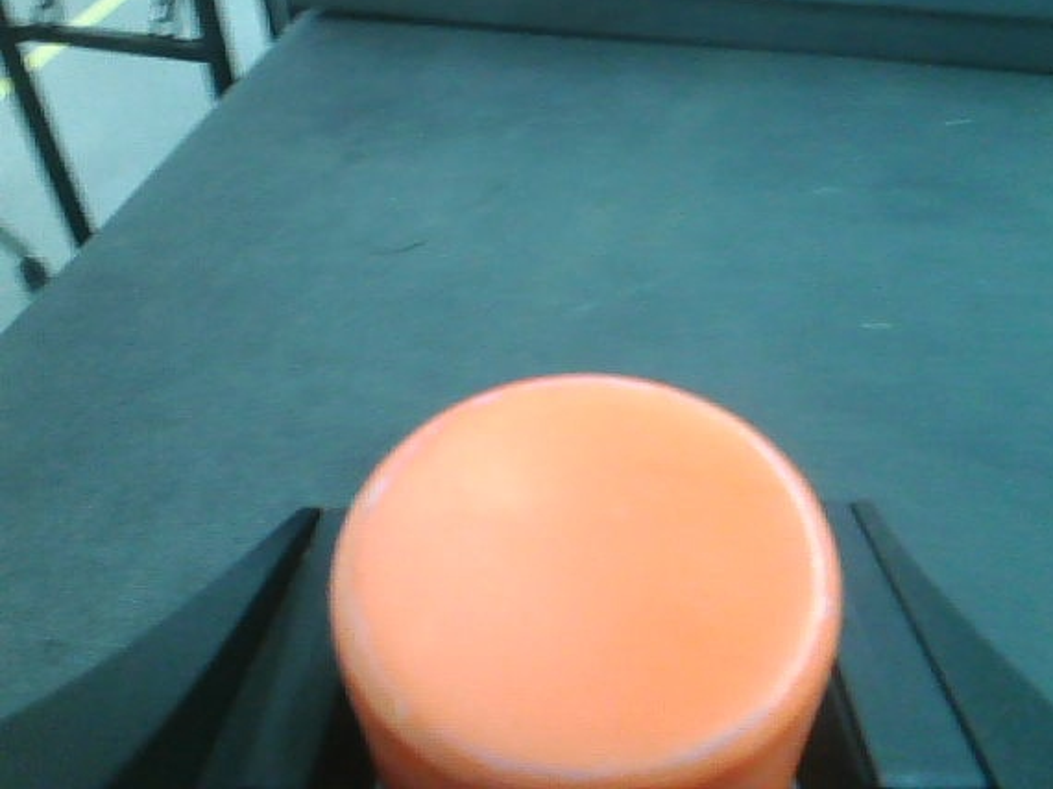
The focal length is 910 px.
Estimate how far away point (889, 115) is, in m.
0.606
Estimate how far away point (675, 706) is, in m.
0.071
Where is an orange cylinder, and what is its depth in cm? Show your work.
Location: (584, 594)
Edge pixels: (331, 582), (839, 582)
Apparent span = 839 - 331 = 508 px
True span: about 4.5 cm
Depth = focal length * true span / apparent span = 910 * 4.5 / 508 = 8.1 cm
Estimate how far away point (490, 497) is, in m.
0.088
